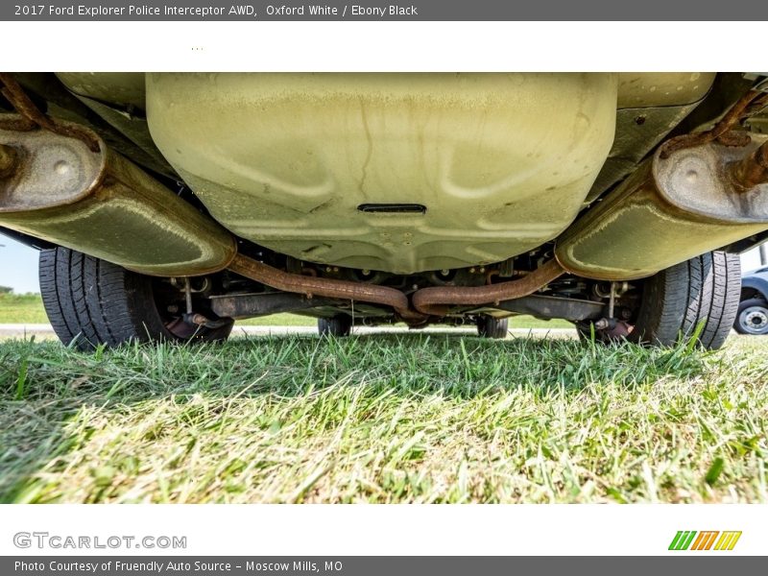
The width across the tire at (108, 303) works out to 204 millimeters.
